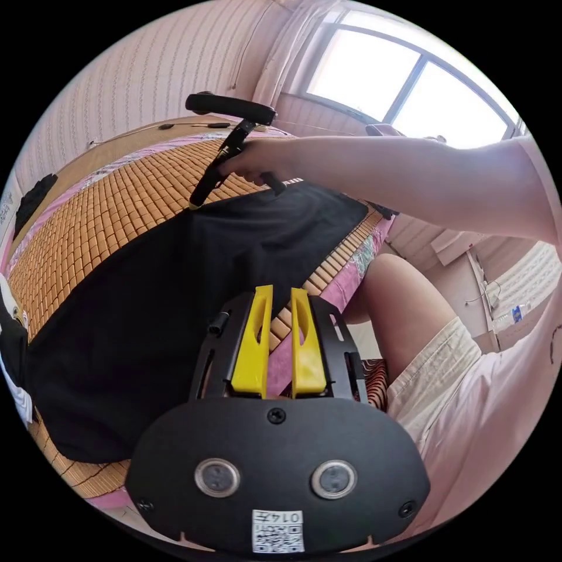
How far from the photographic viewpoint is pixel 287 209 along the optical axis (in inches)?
16.49

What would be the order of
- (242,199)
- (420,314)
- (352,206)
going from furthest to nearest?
(352,206)
(242,199)
(420,314)

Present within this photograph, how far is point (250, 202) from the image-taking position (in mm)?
395

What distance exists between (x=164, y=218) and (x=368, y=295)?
1.841ft

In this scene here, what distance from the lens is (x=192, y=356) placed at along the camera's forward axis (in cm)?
18.9

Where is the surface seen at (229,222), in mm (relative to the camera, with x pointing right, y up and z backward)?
(-119, 140, -338)

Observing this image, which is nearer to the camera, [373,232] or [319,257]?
[319,257]

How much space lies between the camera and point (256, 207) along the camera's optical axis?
0.390 m

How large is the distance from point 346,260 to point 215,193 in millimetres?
401

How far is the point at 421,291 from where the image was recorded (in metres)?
0.300

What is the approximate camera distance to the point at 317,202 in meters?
0.483

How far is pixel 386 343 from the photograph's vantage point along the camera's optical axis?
1.041ft

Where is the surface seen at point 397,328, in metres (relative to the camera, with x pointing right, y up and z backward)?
(0.245, -0.091, -0.299)

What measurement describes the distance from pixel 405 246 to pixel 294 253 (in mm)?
1710

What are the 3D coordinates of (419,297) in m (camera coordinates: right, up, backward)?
(0.304, -0.025, -0.294)

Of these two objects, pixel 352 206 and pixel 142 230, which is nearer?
pixel 142 230

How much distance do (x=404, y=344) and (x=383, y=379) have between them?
0.273ft

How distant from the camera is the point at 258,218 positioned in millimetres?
372

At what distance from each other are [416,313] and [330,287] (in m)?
0.199

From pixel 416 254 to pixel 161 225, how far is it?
203.2 centimetres

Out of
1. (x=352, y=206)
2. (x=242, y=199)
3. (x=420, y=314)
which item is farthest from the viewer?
(x=352, y=206)

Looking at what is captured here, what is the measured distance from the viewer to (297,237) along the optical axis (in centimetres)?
37.1
